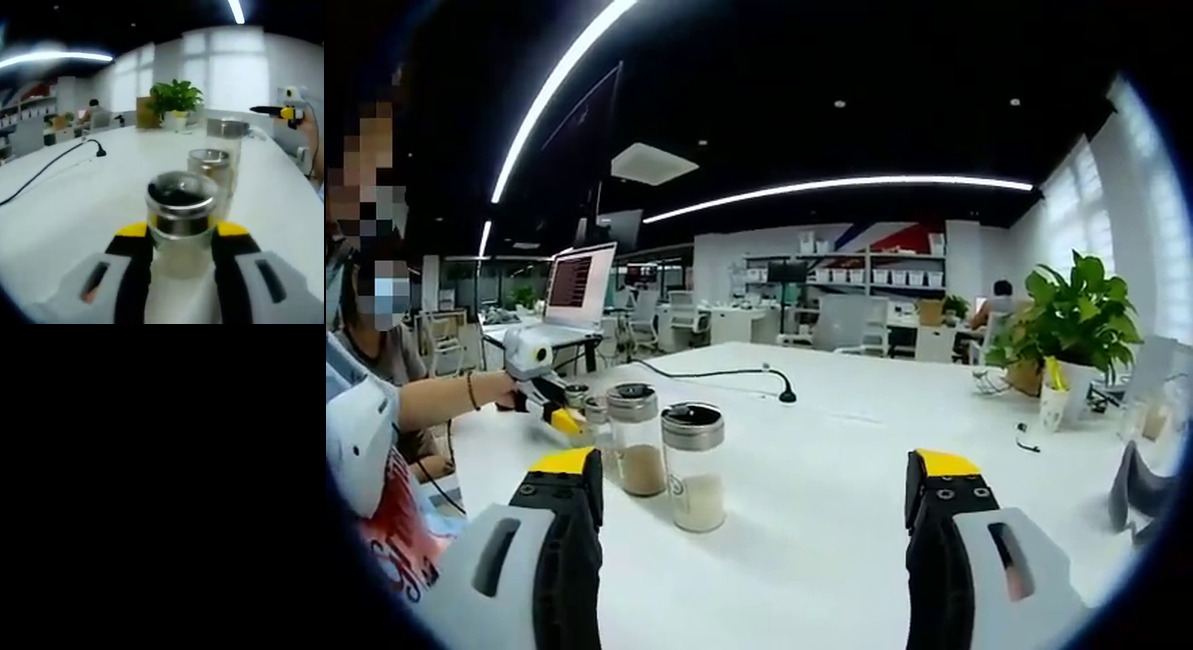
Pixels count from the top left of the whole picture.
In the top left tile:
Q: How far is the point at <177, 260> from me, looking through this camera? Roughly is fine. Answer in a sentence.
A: In this image, the depth of the point at <177, 260> is roughly 3 inches.
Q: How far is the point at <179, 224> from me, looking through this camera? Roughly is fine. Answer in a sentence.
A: In this image, the depth of the point at <179, 224> is roughly 3 inches.
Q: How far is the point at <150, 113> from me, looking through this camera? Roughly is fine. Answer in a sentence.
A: In this image, the depth of the point at <150, 113> is roughly 41 inches.
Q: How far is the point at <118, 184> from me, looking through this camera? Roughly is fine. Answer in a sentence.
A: In this image, the depth of the point at <118, 184> is roughly 11 inches.
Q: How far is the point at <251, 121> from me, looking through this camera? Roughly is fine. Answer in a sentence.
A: In this image, the depth of the point at <251, 121> is roughly 75 inches.
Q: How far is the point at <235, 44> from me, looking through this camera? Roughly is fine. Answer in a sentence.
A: In this image, the depth of the point at <235, 44> is roughly 63 inches.
